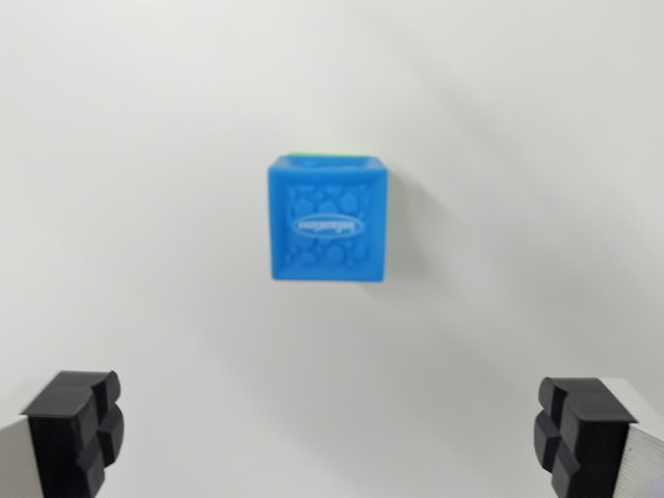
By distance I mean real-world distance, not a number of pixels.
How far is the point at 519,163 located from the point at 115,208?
0.259 m

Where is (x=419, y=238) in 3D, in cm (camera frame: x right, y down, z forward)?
(5.2, -0.8, 34.6)

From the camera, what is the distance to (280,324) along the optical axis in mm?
362

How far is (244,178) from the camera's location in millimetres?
336

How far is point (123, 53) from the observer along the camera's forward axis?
0.314m

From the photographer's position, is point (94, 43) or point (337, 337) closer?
point (94, 43)

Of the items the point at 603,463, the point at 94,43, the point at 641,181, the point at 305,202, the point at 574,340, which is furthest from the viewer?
the point at 574,340

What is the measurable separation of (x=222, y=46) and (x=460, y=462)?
33.0 cm

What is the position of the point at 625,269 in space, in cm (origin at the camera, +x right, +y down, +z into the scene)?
(19.0, 1.2, 35.3)

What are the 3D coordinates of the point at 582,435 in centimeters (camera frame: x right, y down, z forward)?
(4.1, 3.1, 8.9)

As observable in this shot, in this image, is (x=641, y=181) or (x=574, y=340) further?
(x=574, y=340)

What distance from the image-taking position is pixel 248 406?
0.378 m

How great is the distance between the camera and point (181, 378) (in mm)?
372

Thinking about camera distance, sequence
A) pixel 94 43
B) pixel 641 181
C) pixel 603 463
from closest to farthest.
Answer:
pixel 603 463 → pixel 94 43 → pixel 641 181

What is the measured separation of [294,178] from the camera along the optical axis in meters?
0.232

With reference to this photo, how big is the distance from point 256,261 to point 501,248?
0.534ft

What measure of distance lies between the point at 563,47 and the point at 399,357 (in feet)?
0.731

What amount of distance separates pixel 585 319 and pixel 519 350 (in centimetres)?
4.9

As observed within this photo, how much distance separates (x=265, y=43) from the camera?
0.313 meters

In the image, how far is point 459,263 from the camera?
0.351 m

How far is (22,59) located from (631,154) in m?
0.376

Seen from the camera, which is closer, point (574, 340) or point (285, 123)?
point (285, 123)

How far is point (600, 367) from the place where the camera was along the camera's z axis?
37.2 cm
